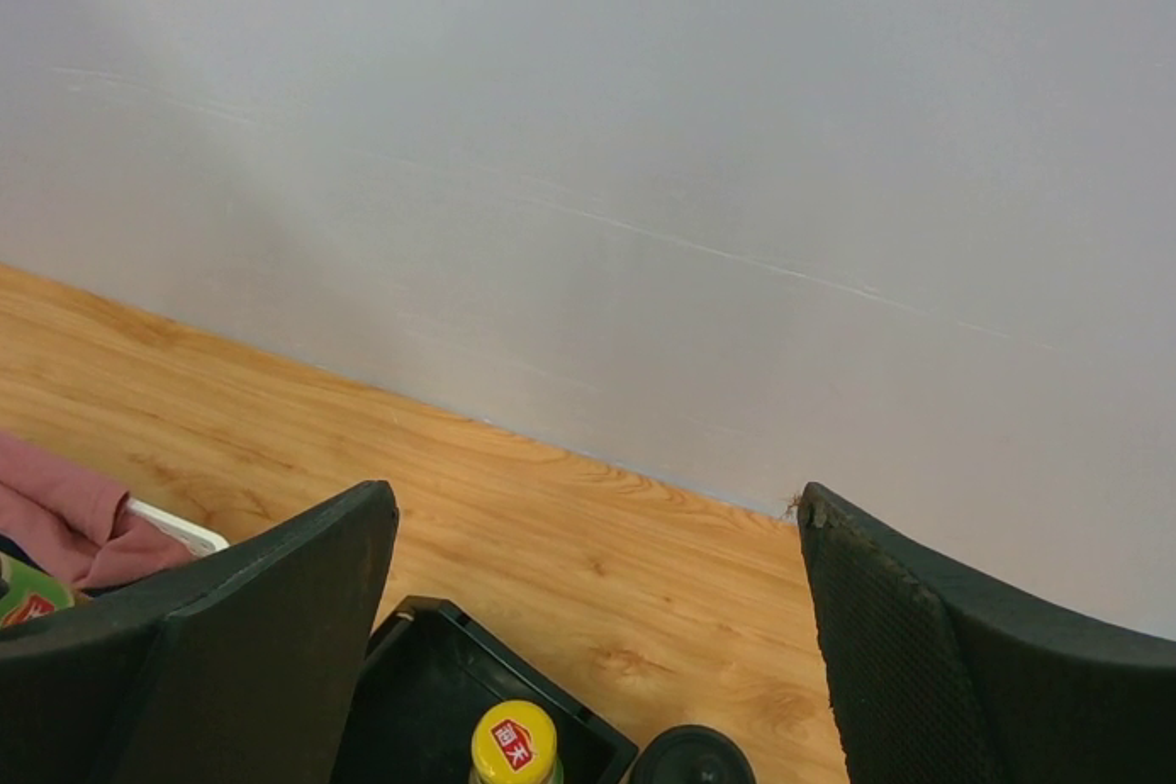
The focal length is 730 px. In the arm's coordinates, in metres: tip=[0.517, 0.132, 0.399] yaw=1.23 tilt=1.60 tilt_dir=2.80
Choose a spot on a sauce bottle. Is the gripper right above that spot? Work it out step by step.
Sauce bottle: at (515, 756)
Spot straight below the gripper: (551, 759)
Offset right in the image ≈ -0.014 m
Offset up in the image ≈ 0.000 m
Image right, in the arm's axes = (cos(yaw), sin(yaw)) = (cos(1.23), sin(1.23)) = (0.334, 0.942)
Image up, in the arm's axes = (-sin(yaw), cos(yaw)) = (-0.942, 0.334)
Move = offset right * image right + offset up * image up = -0.014 * (0.334, 0.942) + 0.000 * (-0.942, 0.334) = (-0.005, -0.013) m
New position = tip + move = (0.517, 0.132) + (-0.005, -0.013) = (0.512, 0.119) m
Length of the move = sqrt((-0.005)^2 + (-0.013)^2) = 0.014 m
Lined up (within 0.02 m)? 0.014 < 0.02, so yes
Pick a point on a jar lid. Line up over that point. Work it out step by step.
Jar lid: at (689, 779)
Spot straight below the gripper: (551, 759)
Offset right in the image ≈ 0.069 m
Offset up in the image ≈ 0.014 m (as if seen from straight overhead; perspective puts the point's pixel below the landing spot)
Image right, in the arm's axes = (cos(yaw), sin(yaw)) = (cos(1.23), sin(1.23)) = (0.334, 0.942)
Image up, in the arm's axes = (-sin(yaw), cos(yaw)) = (-0.942, 0.334)
Move = offset right * image right + offset up * image up = 0.069 * (0.334, 0.942) + 0.014 * (-0.942, 0.334) = (0.010, 0.070) m
New position = tip + move = (0.517, 0.132) + (0.010, 0.070) = (0.527, 0.202) m
Length of the move = sqrt(0.010^2 + 0.070^2) = 0.071 m
Lined up to begin with (within 0.02 m)? 0.071 >= 0.02, so no
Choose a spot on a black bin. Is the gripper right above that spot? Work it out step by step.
Black bin: at (414, 706)
Spot straight below the gripper: (551, 759)
Offset right in the image ≈ -0.084 m
Offset up in the image ≈ 0.081 m
Image right, in the arm's axes = (cos(yaw), sin(yaw)) = (cos(1.23), sin(1.23)) = (0.334, 0.942)
Image up, in the arm's axes = (-sin(yaw), cos(yaw)) = (-0.942, 0.334)
Move = offset right * image right + offset up * image up = -0.084 * (0.334, 0.942) + 0.081 * (-0.942, 0.334) = (-0.104, -0.052) m
New position = tip + move = (0.517, 0.132) + (-0.104, -0.052) = (0.413, 0.080) m
Length of the move = sqrt((-0.104)^2 + (-0.052)^2) = 0.116 m
Lined up (within 0.02 m)? 0.116 >= 0.02, so no
